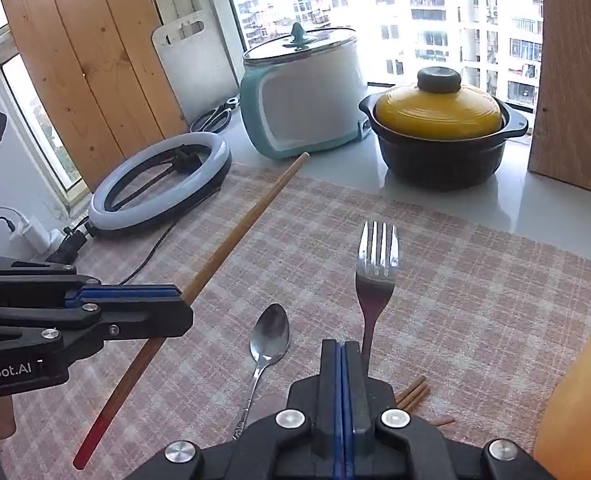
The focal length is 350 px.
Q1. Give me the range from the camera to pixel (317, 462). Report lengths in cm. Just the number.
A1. 6.8

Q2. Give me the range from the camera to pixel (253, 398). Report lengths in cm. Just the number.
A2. 25.0

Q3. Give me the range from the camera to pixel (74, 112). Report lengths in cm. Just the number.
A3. 49.7

